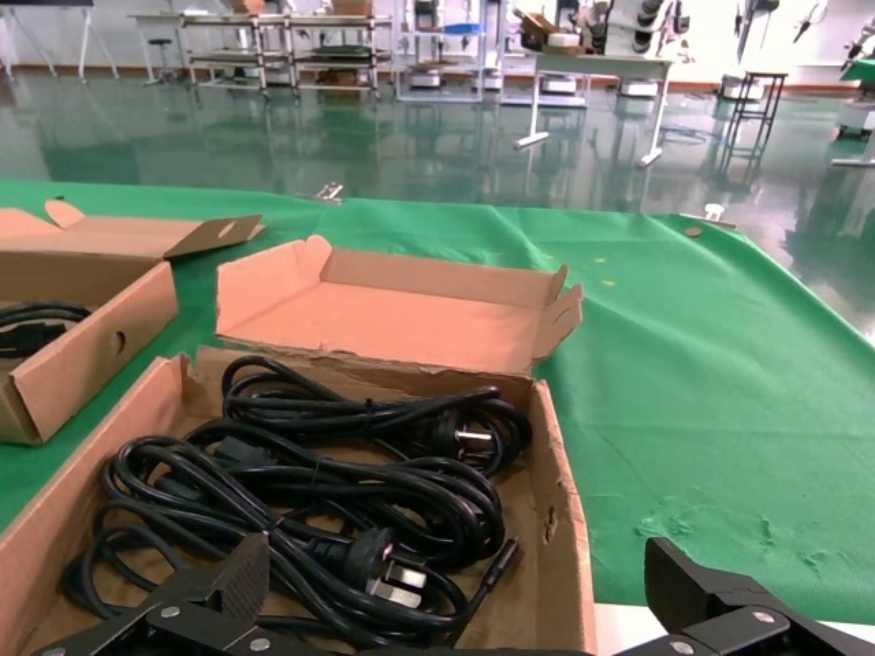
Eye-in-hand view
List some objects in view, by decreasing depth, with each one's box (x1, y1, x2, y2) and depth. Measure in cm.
black stool: [144, 38, 176, 86]; 490.1 cm
cardboard box: [316, 68, 369, 98]; 461.5 cm
black stool: [730, 71, 789, 142]; 367.0 cm
white folding table: [514, 53, 674, 168]; 286.6 cm
cardboard box: [216, 235, 582, 373]; 49.8 cm
cardboard box: [0, 201, 260, 444]; 46.3 cm
black power cable: [0, 302, 90, 359]; 41.2 cm
black power cable: [221, 355, 532, 477]; 32.0 cm
black power cable: [63, 420, 517, 648]; 26.8 cm
cardboard box: [0, 348, 596, 656]; 24.1 cm

